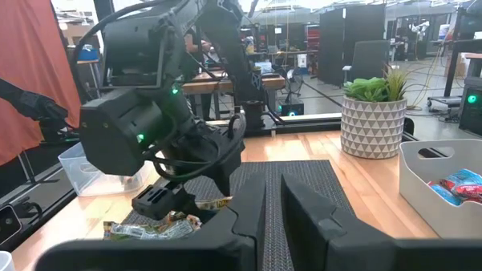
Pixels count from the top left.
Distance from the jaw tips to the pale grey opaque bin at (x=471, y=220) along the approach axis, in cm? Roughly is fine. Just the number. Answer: 13
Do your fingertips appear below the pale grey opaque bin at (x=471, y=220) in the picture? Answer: no
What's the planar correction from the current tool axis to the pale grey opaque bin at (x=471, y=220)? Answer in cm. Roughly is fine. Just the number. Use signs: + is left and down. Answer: -23, 12
